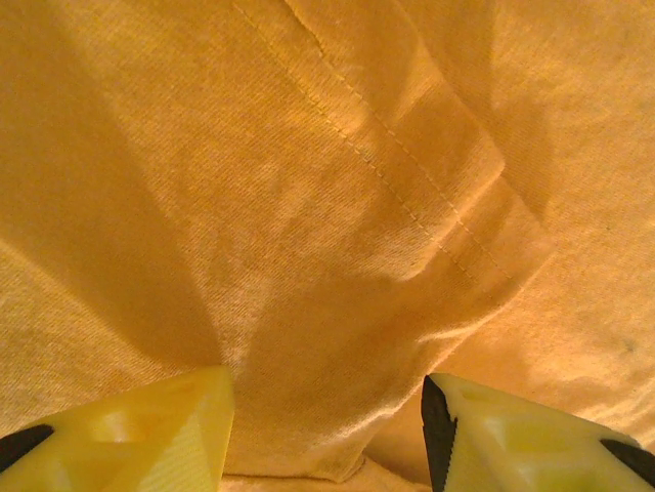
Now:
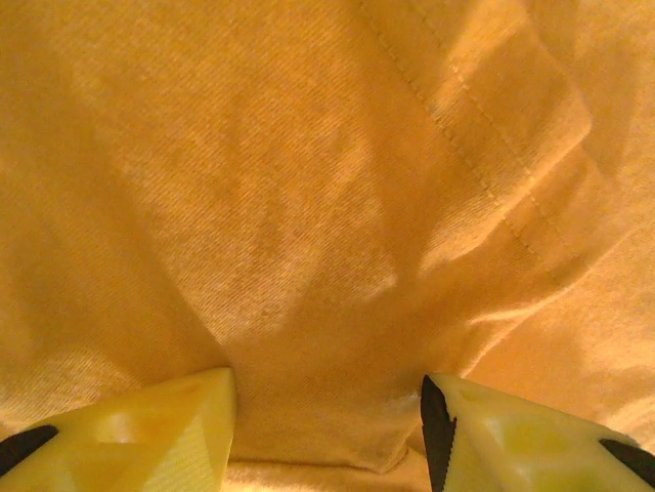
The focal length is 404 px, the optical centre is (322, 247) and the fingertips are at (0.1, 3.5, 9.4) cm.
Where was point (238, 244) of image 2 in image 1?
[193, 276]
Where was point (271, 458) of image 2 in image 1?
[235, 472]
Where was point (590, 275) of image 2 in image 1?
[525, 296]
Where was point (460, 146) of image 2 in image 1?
[390, 183]
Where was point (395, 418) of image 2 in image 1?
[352, 432]
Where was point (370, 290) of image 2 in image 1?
[321, 313]
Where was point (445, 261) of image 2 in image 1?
[389, 286]
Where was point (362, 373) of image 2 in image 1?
[320, 392]
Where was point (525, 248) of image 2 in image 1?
[463, 273]
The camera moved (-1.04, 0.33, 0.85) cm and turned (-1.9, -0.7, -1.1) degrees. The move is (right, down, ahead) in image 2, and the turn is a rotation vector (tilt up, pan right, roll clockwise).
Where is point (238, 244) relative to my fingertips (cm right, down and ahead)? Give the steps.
Same point in image 1: (193, 276)
Lens distortion: small
With the camera's turn undone = (193, 276) rotated by (1.9, 0.7, 1.1) degrees = (198, 260)
Parallax in x = 198 − 238 = -40 px
Pixels from centre = 198 − 322 = -124 px
Depth = (focal length × move right − pixels from centre × move ahead) / parallax = (404 × (-1.04) − (-124) × 0.85) / (-40) = (-420.16 − (-105.4)) / (-40) = -314.76 / (-40) = 7.9 cm
Right of the camera = (x − centre x) × depth / focal length = (238 − 322) × 7.9 / 404 = -1.6 cm
Down from the camera = (y − centre y) × depth / focal length = (244 − 247) × 7.9 / 404 = -0.1 cm
From the fingertips = (right, down, depth) − fingertips = (-1.6, -0.1, 7.9) − (0.1, 3.5, 9.4) = (-1.7, -3.6, -1.5) cm
Would the fingertips close on that exact spot? no
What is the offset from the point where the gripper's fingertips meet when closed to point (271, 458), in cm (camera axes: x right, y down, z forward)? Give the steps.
Same point in image 1: (235, 472)
Lens distortion: small
With the camera's turn undone = (235, 472) rotated by (1.9, 0.7, 1.1) degrees = (238, 453)
Parallax in x = 238 − 271 = -33 px
Pixels from centre = 238 − 322 = -84 px
Depth = (focal length × move right − pixels from centre × move ahead) / parallax = (404 × (-1.04) − (-84) × 0.85) / (-33) = (-420.16 − (-71.4)) / (-33) = -348.76 / (-33) = 10.6 cm
Right of the camera = (x − centre x) × depth / focal length = (271 − 322) × 10.6 / 404 = -1.3 cm
Down from the camera = (y − centre y) × depth / focal length = (458 − 247) × 10.6 / 404 = 5.5 cm
From the fingertips = (right, down, depth) − fingertips = (-1.3, 5.5, 10.6) − (0.1, 3.5, 9.4) = (-1.4, 2.0, 1.2) cm
Would the fingertips close on that exact spot? no
